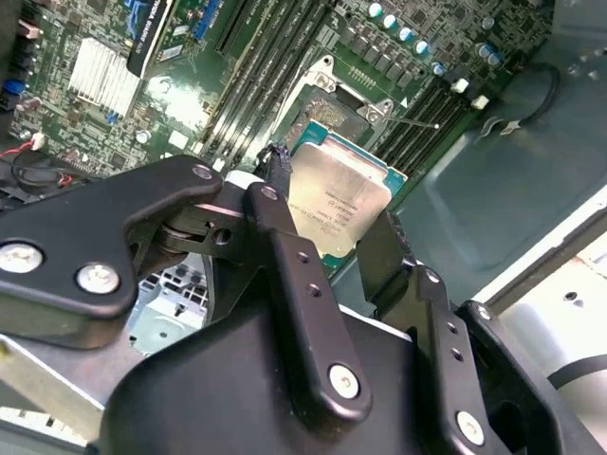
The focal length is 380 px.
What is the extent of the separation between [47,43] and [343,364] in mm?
322

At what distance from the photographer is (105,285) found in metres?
0.062

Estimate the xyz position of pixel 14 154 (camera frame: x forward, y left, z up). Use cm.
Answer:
(30.9, 24.0, 5.9)

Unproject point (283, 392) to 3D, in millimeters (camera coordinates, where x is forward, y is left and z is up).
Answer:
(64, 3, -29)

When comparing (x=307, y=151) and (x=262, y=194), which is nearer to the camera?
(x=262, y=194)

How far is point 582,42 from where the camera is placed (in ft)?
0.647

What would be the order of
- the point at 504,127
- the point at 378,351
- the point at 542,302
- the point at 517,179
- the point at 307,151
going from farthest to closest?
the point at 542,302 → the point at 504,127 → the point at 517,179 → the point at 307,151 → the point at 378,351

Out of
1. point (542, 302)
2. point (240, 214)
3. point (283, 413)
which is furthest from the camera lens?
point (542, 302)

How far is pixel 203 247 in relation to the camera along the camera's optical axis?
0.107 metres

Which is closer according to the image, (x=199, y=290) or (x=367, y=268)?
(x=367, y=268)

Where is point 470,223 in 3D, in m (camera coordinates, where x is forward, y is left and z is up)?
(0.239, -0.108, 0.001)

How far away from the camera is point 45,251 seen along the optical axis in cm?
6.2

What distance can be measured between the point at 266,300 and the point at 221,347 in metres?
0.018

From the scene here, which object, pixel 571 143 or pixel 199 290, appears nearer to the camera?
pixel 571 143

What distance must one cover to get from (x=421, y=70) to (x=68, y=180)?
0.301 m

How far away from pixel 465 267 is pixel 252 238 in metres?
0.164

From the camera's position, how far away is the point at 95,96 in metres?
0.282

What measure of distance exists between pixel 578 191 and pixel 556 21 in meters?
0.109

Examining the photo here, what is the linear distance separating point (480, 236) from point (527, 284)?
0.048 meters

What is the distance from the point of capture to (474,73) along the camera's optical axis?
273mm

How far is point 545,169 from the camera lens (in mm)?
202

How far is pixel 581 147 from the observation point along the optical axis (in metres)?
0.186

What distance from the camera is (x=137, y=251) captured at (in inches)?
3.53
